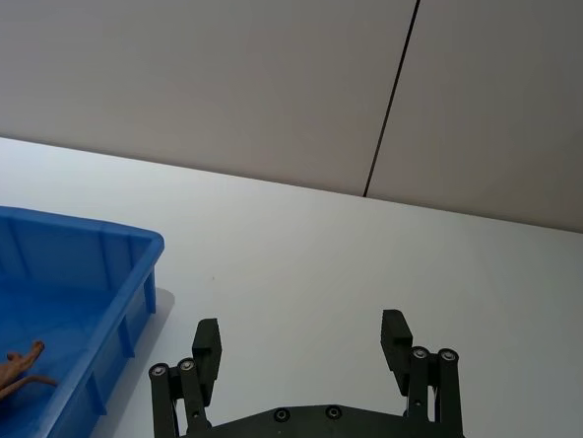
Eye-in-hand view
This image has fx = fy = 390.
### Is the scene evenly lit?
No, the lighting is soft but the wall is dimmer than the white surface.

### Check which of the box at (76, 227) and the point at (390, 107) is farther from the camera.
the point at (390, 107)

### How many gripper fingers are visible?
Two fingers

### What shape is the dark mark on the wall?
It is a thin, straight, slanted line.

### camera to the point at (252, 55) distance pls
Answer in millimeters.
468 mm

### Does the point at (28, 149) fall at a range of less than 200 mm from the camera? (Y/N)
N

